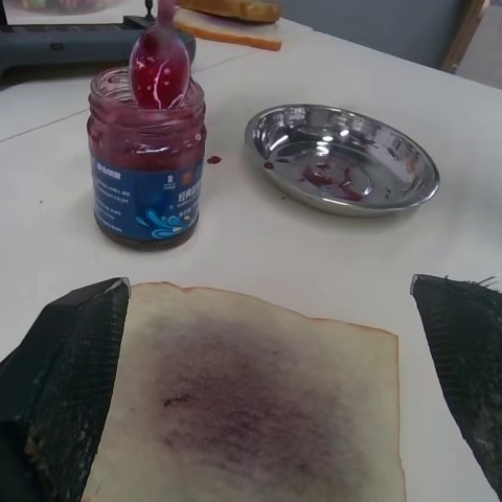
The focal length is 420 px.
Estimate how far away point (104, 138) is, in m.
0.180
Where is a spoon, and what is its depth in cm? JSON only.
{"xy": [160, 65], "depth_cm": 17.3}
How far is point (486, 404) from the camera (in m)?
0.073
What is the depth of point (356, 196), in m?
0.295
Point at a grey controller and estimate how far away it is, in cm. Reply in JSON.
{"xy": [62, 47], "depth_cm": 34.9}
